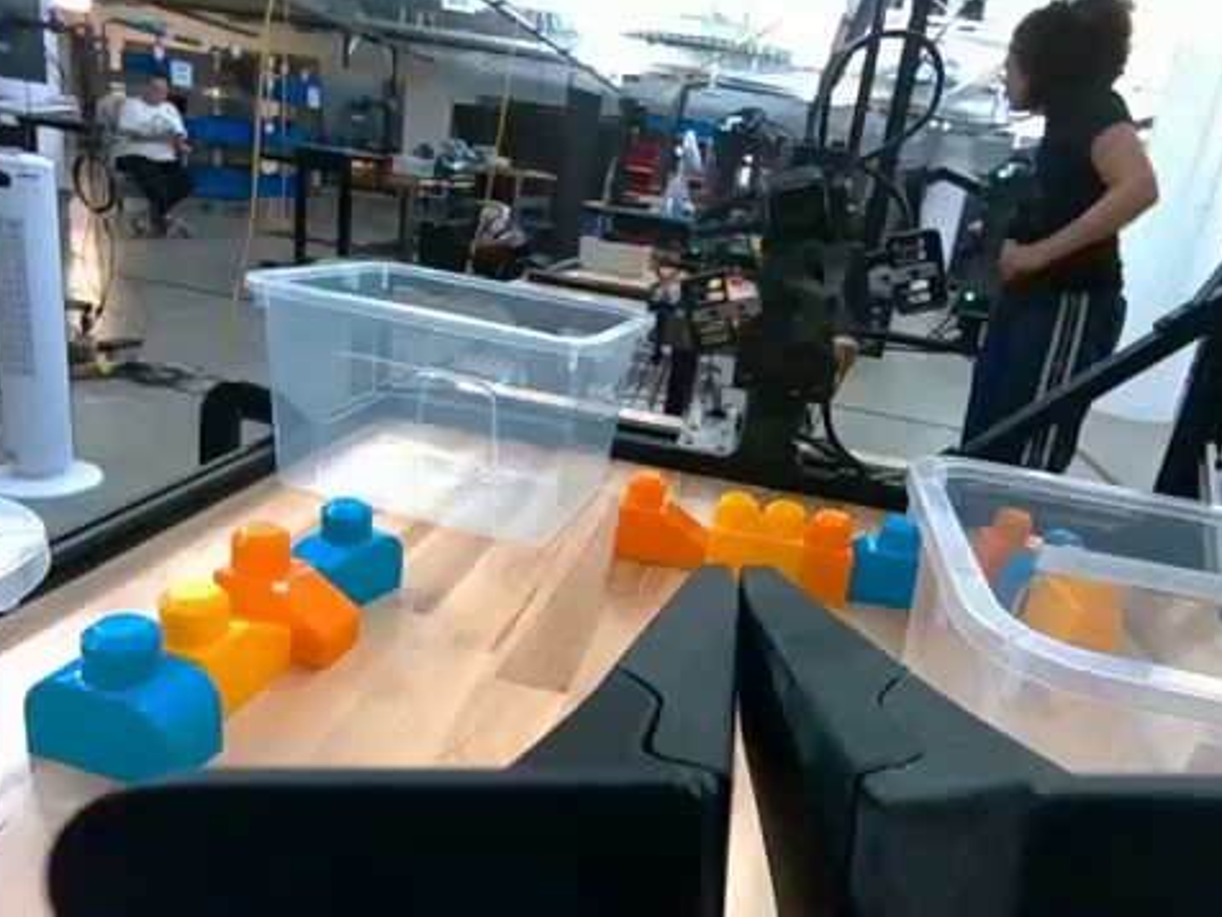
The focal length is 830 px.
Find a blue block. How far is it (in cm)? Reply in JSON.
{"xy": [127, 720], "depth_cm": 30.5}
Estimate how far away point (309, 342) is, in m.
0.543
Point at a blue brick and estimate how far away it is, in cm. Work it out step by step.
Pixel: (884, 556)
Opposite edges: (882, 604), (888, 517)
Size in the image = sqrt((888 - 882)^2 + (604 - 517)^2) = 87 px
Physical size ≈ 6.0 cm
Distance = focal length * physical size / size in the image = 830 * 6.0 / 87 = 57.2 cm
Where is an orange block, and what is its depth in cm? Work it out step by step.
Pixel: (281, 592)
Opposite edges: (231, 542), (338, 657)
Size in the image = sqrt((338 - 231)^2 + (657 - 542)^2) = 157 px
Physical size ≈ 7.4 cm
Distance = focal length * physical size / size in the image = 830 * 7.4 / 157 = 39.1 cm
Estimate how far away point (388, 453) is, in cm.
56.0
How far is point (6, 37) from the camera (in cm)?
304.3
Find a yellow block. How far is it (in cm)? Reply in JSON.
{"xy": [240, 648], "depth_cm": 36.0}
